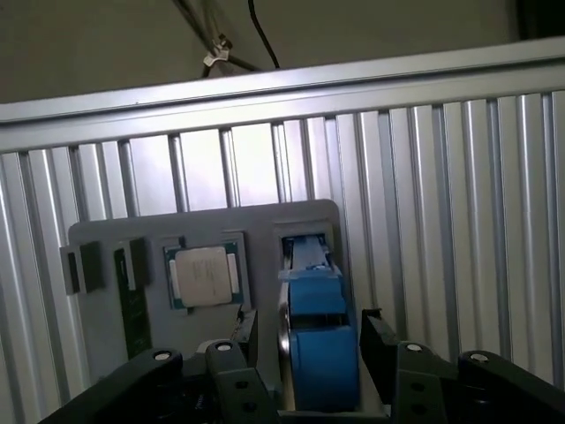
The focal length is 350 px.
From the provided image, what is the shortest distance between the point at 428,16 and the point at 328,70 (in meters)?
0.993

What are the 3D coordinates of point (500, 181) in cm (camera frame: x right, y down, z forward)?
(16.6, -2.7, 26.4)

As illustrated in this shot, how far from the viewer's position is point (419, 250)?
26.7 centimetres

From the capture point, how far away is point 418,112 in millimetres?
263

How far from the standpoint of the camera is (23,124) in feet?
0.876

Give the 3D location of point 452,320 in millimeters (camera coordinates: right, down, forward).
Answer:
(132, 80, 269)

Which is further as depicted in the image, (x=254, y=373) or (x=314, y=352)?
(x=314, y=352)

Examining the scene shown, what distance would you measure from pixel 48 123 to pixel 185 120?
107 millimetres

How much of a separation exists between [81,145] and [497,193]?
321mm

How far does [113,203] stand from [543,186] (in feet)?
1.081

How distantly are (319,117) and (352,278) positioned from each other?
0.125 meters

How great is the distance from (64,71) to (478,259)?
4.146 feet

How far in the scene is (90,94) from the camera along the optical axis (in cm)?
26.4

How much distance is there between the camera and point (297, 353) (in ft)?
0.385

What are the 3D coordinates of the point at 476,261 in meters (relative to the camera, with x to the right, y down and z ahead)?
(0.149, 0.035, 0.267)

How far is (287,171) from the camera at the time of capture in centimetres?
26.5

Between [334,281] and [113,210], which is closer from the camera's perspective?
[334,281]

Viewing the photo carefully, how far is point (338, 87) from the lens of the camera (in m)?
0.264

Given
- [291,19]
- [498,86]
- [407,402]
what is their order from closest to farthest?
1. [407,402]
2. [498,86]
3. [291,19]

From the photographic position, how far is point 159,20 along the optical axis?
41.75 inches

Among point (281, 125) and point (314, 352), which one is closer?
point (314, 352)

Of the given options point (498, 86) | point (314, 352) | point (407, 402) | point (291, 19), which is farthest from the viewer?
point (291, 19)

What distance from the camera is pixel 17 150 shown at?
0.268 meters
